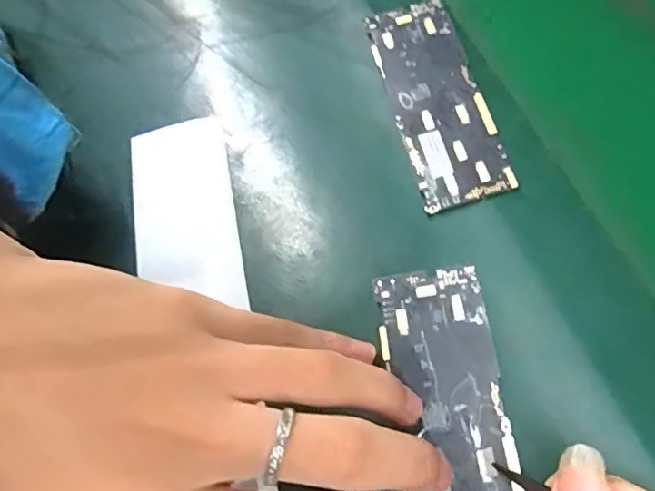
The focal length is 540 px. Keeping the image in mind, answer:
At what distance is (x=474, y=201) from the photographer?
239 millimetres

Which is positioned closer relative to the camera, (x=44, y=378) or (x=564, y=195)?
(x=44, y=378)

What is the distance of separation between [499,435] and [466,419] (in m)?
0.013

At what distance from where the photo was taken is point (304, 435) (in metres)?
0.163

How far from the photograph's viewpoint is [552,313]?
21.3 cm

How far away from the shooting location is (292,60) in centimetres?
31.2

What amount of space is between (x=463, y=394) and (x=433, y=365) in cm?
1.6

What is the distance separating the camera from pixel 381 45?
28.6 centimetres

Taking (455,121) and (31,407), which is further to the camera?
(455,121)

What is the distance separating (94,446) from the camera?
0.520ft

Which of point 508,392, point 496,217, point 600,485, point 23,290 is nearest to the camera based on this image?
point 600,485

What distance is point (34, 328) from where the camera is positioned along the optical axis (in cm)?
16.5

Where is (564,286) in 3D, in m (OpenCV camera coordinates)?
(0.101, 0.017, 0.218)

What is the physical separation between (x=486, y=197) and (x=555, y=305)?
0.188 ft

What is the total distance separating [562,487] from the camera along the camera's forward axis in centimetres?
15.3

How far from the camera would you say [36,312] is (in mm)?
168

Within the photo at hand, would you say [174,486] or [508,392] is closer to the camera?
[174,486]

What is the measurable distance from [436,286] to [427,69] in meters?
0.118

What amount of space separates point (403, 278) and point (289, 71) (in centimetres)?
14.9

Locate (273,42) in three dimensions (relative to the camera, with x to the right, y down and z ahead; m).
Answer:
(-0.030, -0.120, 0.320)

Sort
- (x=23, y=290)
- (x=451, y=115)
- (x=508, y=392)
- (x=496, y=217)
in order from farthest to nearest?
1. (x=451, y=115)
2. (x=496, y=217)
3. (x=508, y=392)
4. (x=23, y=290)

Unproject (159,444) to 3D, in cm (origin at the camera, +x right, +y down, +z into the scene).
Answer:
(-4.5, 5.5, 16.0)

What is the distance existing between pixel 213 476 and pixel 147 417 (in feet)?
0.084
